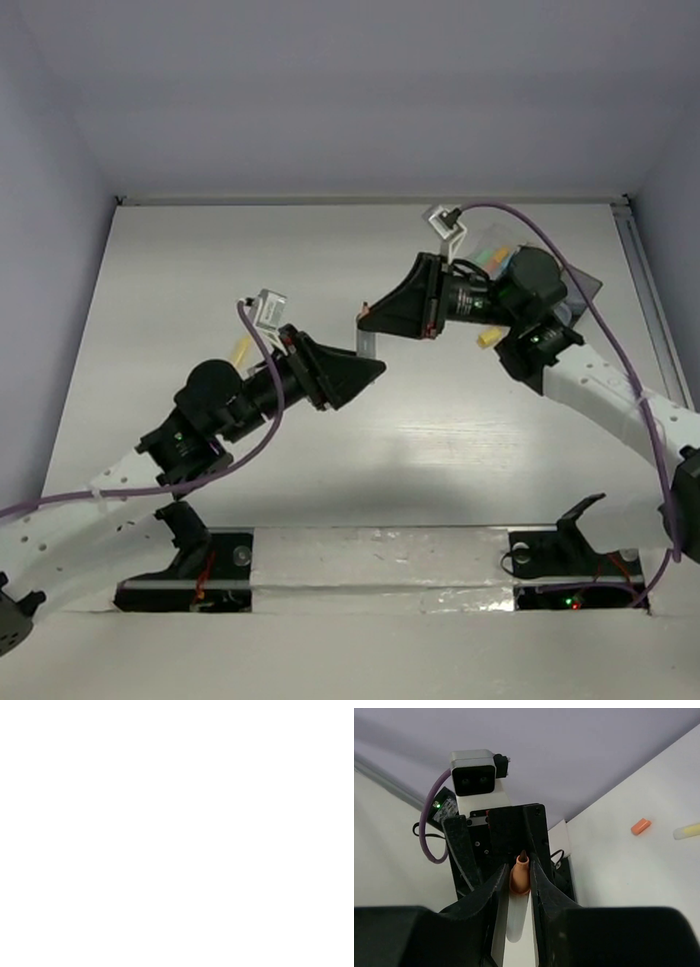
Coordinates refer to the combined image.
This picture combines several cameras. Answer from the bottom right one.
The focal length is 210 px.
camera distance: the orange block at (640,826) less than the yellow stick at (686,831)? (Y/N)
N

Need depth of the point at (684,863) from the camera. Say it as you would aloud.
thirty-nine centimetres

Measure the straight-line distance from the yellow stick at (686,831) to the orange block at (640,826). Say it as you would aloud.
ten centimetres

I'd like to know the distance between the point at (468,801) and the point at (531,783). Say it as you would aloud.
forty-nine centimetres

Depth check: which is nearer the camera, the point at (409,759) or the point at (468,801)?
the point at (468,801)

which one is more distant the point at (686,913) or the point at (497,940)
the point at (686,913)

